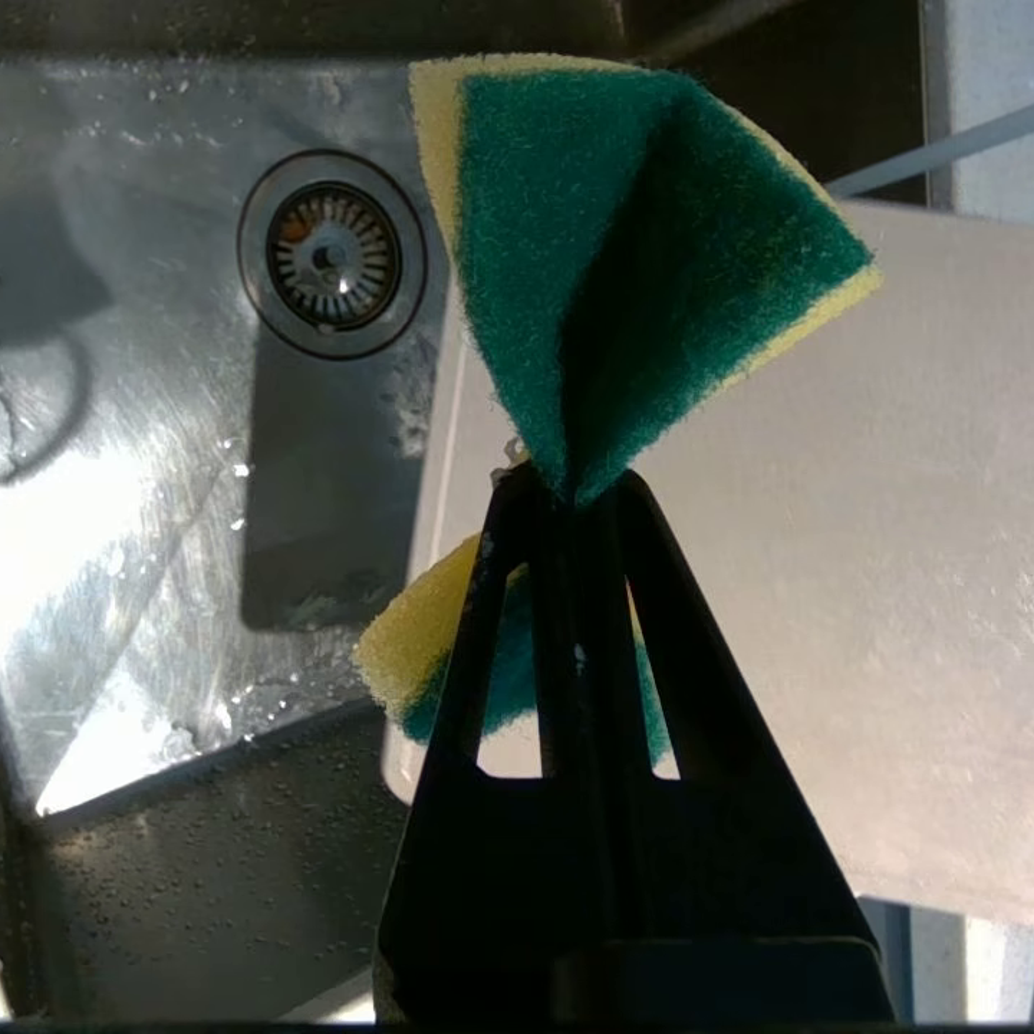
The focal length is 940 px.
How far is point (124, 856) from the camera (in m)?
0.438
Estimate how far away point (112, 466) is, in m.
0.462
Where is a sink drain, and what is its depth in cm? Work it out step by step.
Location: (329, 241)
Endpoints: (331, 152), (331, 358)
Size in the image = 358 - 152 = 206 px
True size ≈ 11.0 cm
Depth = focal length * true size / size in the image = 940 * 11.0 / 206 = 50.2 cm
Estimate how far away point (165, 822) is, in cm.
46.2
